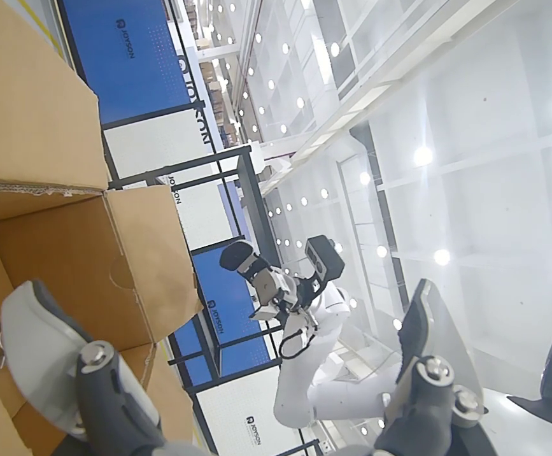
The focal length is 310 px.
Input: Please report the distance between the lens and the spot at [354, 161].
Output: 22.2 feet
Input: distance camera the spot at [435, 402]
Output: 0.2 feet
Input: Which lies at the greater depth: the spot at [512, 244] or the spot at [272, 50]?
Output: the spot at [272, 50]
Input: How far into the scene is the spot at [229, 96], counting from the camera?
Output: 26.4 feet
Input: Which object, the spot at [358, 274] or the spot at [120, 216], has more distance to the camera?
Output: the spot at [358, 274]
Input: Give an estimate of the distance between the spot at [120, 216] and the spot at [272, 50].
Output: 26.5 feet
